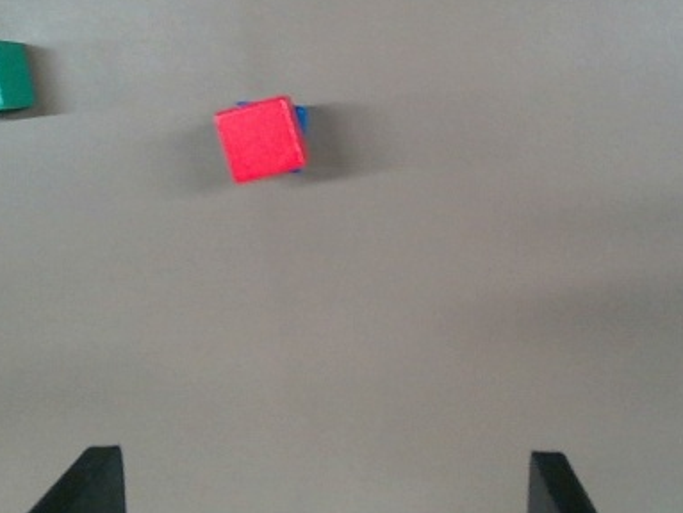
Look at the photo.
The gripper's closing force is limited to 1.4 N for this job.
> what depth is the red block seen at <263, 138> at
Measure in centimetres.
46.8 cm.
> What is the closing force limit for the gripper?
1.4 N
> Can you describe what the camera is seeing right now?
The camera looks down on a plain grey surface. A red block sits on top of a blue one in the upper part of the view, and a green block is partly cut off at the left edge. Two dark gripper fingers show at the bottom.
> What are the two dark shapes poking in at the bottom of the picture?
They look like the fingers of the gripper.
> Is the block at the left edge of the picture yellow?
No, it's green.
